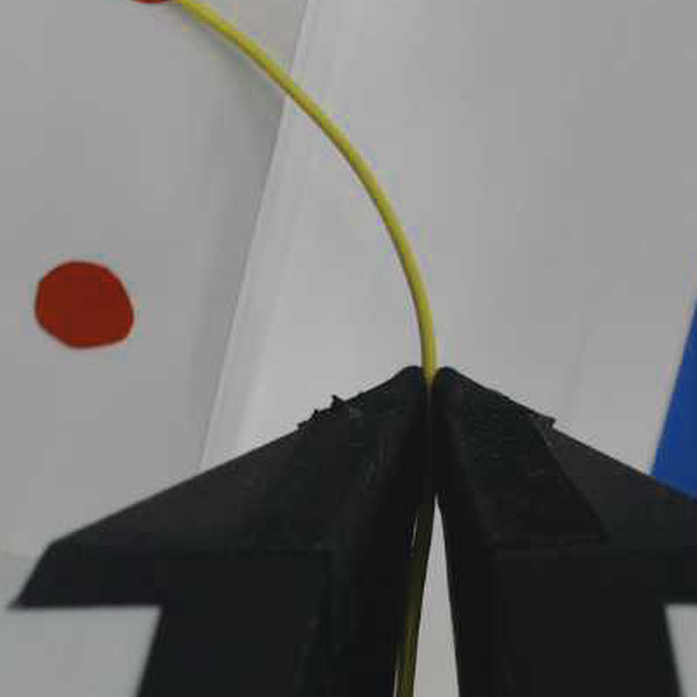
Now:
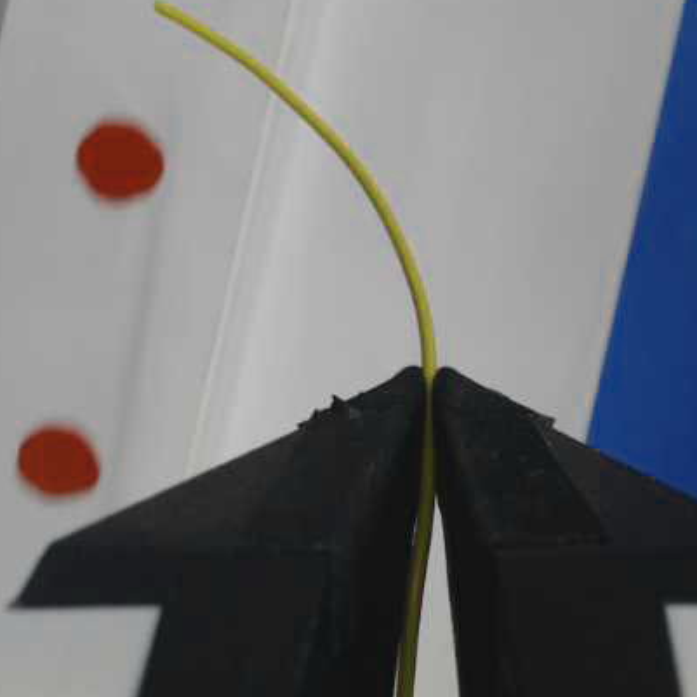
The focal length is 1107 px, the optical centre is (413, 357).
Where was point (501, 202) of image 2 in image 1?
[600, 14]
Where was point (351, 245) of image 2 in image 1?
[424, 61]
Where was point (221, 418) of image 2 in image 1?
[270, 261]
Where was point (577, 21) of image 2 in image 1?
out of view
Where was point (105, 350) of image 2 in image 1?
[137, 168]
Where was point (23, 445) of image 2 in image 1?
[41, 280]
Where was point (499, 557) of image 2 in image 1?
on the gripper
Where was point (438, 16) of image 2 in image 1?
out of view
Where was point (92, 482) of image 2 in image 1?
[122, 325]
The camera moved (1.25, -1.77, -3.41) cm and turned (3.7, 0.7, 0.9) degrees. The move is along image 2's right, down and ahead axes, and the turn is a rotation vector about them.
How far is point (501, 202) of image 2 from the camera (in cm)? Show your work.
Match in image 1: (600, 14)
Lens distortion: small
Without the rotation = (600, 14) rotated by (-3.7, -0.7, -0.9) degrees = (578, 89)
Parallax in y = 89 - 202 = -113 px
Pixels from centre = 89 - 357 = -268 px
Depth = (focal length × move down - pixels from centre × move ahead) / parallax = (1107 × (-1.77) - (-268) × (-3.41)) / (-113) = (-1959.39 - 913.88) / (-113) = -2873.27 / (-113) = 25.4 cm
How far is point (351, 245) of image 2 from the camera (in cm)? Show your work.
Match in image 1: (424, 61)
Lens distortion: small
Without the rotation = (424, 61) rotated by (-3.7, -0.7, -0.9) degrees = (406, 136)
Parallax in y = 136 - 245 = -109 px
Pixels from centre = 136 - 357 = -221 px
Depth = (focal length × move down - pixels from centre × move ahead) / parallax = (1107 × (-1.77) - (-221) × (-3.41)) / (-109) = (-1959.39 - 753.61) / (-109) = -2713 / (-109) = 24.9 cm
